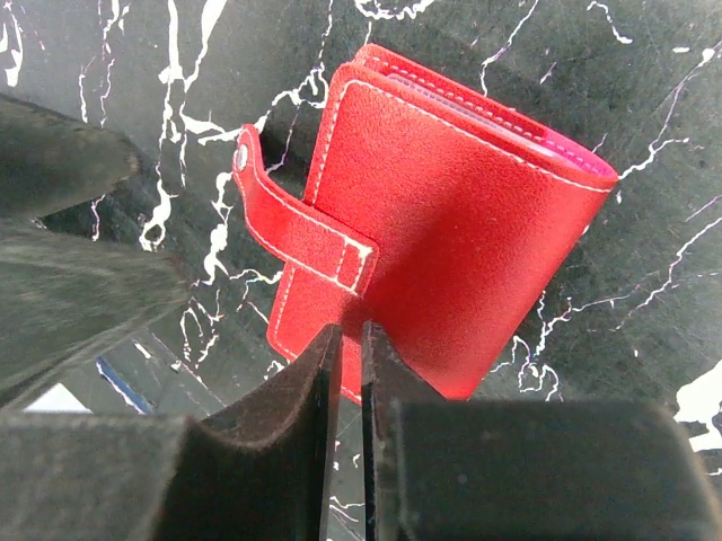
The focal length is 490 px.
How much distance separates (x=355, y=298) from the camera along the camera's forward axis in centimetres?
14.8

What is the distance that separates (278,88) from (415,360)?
101mm

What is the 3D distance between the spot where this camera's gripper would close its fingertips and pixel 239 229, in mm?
79

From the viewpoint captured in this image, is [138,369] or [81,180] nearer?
[81,180]

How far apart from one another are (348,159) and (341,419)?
0.129 metres

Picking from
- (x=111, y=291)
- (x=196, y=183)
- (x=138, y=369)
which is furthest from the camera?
(x=138, y=369)

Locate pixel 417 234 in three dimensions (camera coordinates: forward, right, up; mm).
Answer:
(130, 15, 9)

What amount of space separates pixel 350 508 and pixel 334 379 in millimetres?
140

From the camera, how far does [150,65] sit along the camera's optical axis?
0.192 m

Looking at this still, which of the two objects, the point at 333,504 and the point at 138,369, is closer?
the point at 333,504

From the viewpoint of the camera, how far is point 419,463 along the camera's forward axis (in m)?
0.036

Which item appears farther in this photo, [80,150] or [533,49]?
[80,150]

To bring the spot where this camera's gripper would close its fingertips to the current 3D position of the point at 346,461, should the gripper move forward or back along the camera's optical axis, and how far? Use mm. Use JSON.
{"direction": "forward", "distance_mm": 76}

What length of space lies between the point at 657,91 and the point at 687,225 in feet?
0.112

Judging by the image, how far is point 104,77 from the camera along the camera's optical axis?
8.18 inches

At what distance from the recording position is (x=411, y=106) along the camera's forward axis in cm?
11.5

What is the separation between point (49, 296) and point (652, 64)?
0.138 metres

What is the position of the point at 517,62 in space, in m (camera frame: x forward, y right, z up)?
(0.126, 0.041, 0.054)

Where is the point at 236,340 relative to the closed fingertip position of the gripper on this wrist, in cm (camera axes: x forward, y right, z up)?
(8.3, -5.5, -1.4)

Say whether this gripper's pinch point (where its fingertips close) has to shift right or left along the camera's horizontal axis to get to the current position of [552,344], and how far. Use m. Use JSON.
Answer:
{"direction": "right", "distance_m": 0.063}

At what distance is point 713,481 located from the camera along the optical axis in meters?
0.030

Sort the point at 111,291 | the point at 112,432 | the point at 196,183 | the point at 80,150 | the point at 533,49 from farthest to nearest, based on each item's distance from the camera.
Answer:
the point at 196,183 → the point at 80,150 → the point at 533,49 → the point at 111,291 → the point at 112,432

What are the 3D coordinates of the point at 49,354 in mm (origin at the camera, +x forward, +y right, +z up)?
(98, -62, -17)

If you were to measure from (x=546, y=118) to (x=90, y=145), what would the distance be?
129 millimetres

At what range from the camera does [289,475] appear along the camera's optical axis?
6.9 cm

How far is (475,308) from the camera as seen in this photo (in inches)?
5.30

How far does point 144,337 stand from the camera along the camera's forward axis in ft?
0.905
